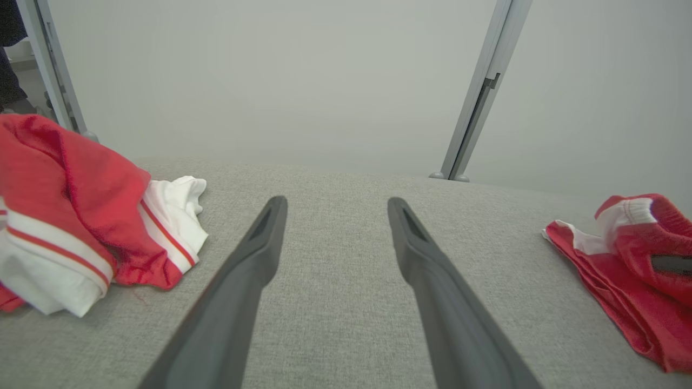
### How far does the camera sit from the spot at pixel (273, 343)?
16.9 cm.

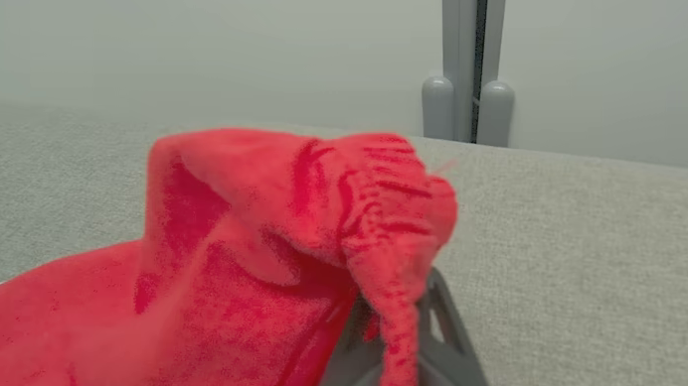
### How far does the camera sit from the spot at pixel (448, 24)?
52.9 cm.

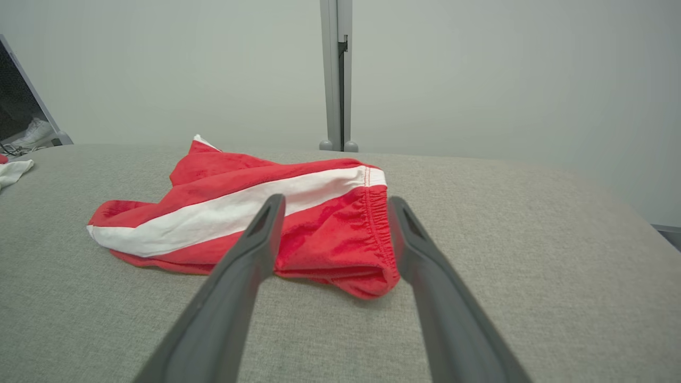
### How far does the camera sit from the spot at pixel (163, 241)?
21.7 cm.

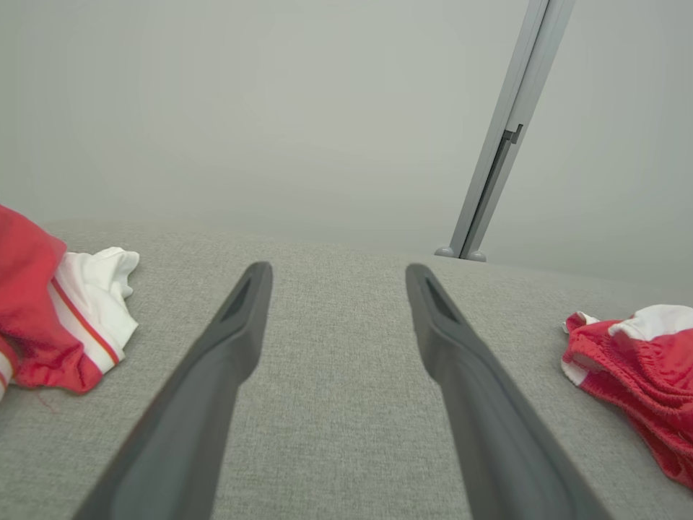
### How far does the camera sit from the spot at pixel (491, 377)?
6.9 cm.

